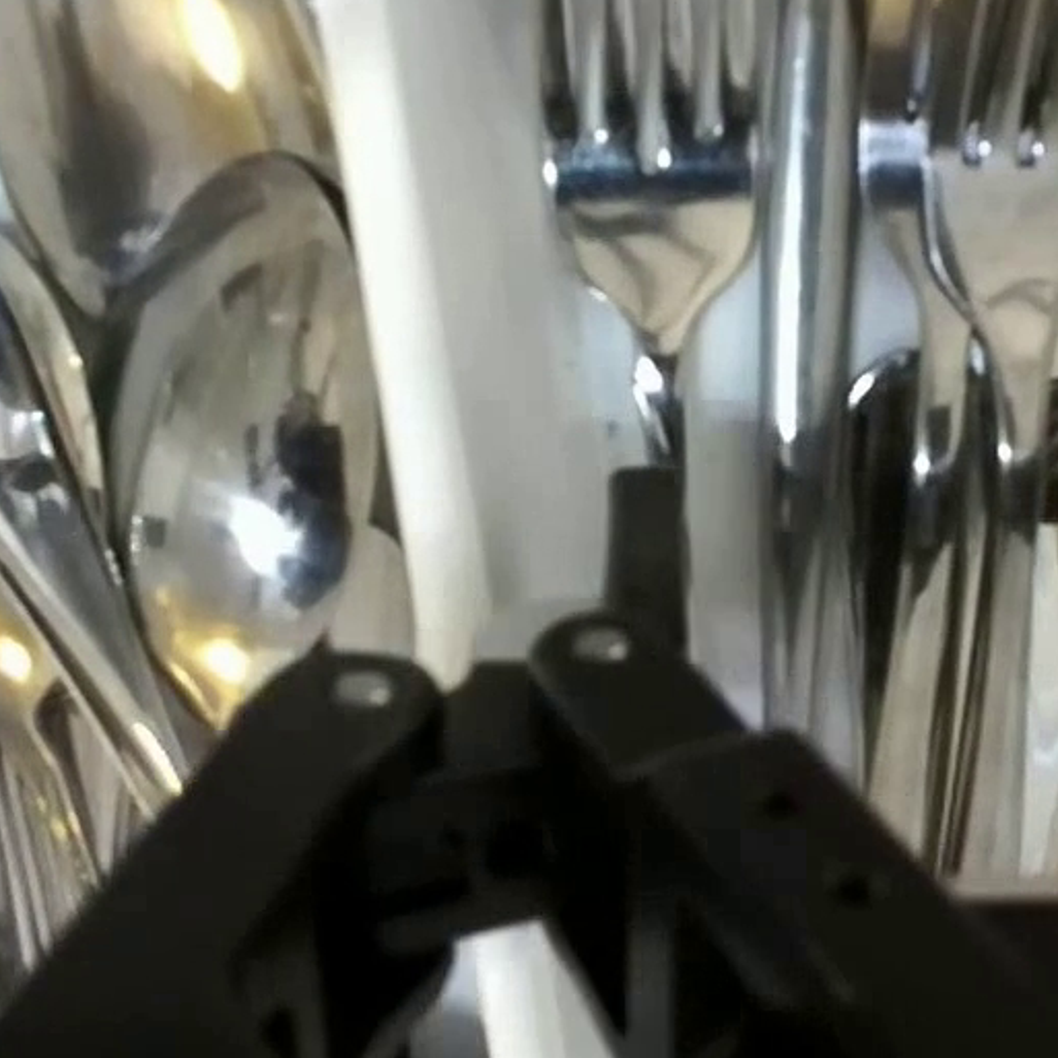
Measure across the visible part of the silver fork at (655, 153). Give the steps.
True size ≈ 2.6 cm
Edges: (544, 155), (755, 152)
Size in the image = √((755 - 544)² + (155 - 152)²) = 211 px
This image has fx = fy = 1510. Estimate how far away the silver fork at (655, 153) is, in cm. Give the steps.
Distance = focal length · true size / size in the image = 1510 · 2.6 / 211 = 18.6 cm
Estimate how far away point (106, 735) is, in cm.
18.3
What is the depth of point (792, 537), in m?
0.198
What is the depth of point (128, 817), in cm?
19.2
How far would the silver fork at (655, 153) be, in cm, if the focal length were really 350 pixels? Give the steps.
Distance = focal length · true size / size in the image = 350 · 2.6 / 211 = 4.3 cm
